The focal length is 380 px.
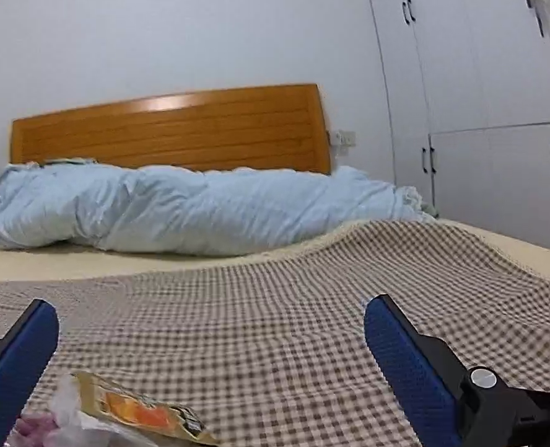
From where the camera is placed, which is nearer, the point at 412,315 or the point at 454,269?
the point at 412,315

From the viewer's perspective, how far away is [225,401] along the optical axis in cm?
34.4

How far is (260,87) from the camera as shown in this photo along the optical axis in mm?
1994

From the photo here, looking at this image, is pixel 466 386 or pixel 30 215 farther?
pixel 30 215

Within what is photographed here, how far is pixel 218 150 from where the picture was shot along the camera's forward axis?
1.985 metres

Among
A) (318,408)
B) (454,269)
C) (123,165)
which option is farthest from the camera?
(123,165)

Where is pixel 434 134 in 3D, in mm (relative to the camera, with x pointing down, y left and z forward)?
(-416, -799, 1734)

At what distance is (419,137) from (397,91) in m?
0.327

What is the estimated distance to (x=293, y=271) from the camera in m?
0.755

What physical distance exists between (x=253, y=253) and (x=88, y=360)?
20.71 inches

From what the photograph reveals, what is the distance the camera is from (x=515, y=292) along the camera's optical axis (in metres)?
0.486

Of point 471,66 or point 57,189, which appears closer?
point 57,189

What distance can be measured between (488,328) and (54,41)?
2371 mm

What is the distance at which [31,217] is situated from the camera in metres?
1.042

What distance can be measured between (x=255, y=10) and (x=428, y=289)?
1.958 metres

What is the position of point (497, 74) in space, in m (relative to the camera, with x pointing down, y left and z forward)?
(-0.524, -0.867, 1.187)

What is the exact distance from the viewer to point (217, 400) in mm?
345

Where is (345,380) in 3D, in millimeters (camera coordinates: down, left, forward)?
(161, -77, 367)

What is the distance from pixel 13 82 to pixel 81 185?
1.349 metres

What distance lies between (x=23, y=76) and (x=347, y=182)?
77.39 inches

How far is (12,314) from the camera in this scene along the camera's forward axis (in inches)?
21.30

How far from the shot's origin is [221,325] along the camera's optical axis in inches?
20.52

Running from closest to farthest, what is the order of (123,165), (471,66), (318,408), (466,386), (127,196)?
(466,386), (318,408), (127,196), (471,66), (123,165)
